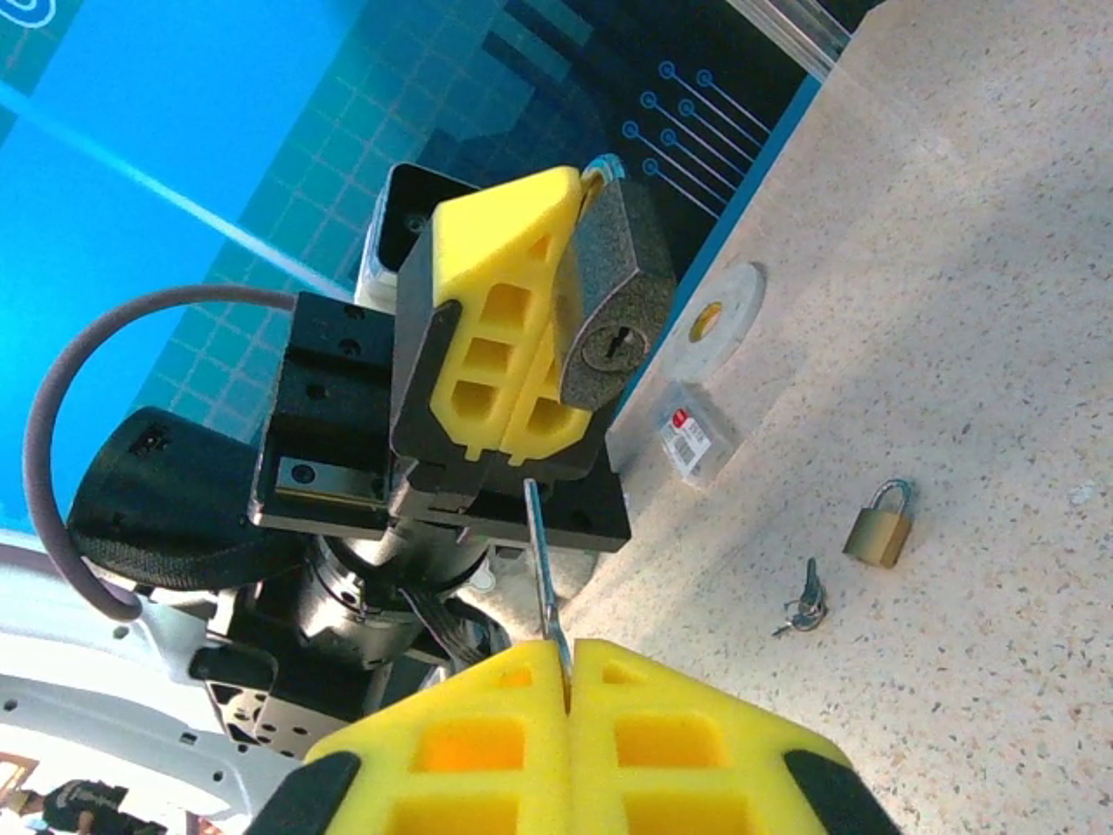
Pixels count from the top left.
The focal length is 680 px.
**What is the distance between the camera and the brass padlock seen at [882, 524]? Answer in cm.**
30.8cm

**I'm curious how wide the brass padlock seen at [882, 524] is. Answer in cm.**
2.2cm

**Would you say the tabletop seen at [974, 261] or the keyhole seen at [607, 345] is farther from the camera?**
the tabletop

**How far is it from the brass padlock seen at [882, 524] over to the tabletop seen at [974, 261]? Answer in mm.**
159mm

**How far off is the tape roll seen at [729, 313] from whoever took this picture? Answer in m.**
0.562m

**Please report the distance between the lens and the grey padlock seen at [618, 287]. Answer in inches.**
4.2in

